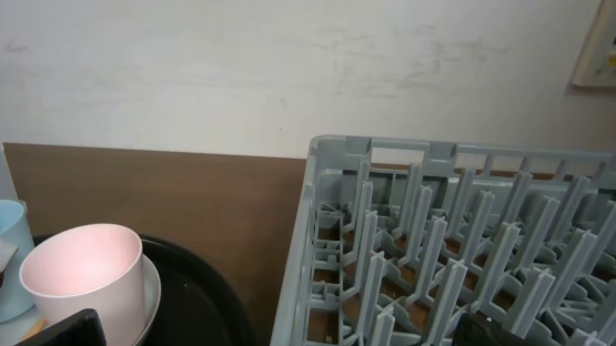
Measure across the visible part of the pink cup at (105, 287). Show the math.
Real size ≈ 8.7 cm
Edges: (40, 244), (143, 313)
Size in pixels = √((143 − 40)² + (313 − 244)²) = 124 px
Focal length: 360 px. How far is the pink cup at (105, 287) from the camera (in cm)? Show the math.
Depth = focal length × real size / size in pixels = 360 × 8.7 / 124 = 25.3 cm
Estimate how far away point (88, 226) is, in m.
0.270
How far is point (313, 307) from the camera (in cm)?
31.1
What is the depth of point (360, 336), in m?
0.276
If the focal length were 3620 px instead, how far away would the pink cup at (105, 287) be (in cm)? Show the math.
Depth = focal length × real size / size in pixels = 3620 × 8.7 / 124 = 254.0 cm
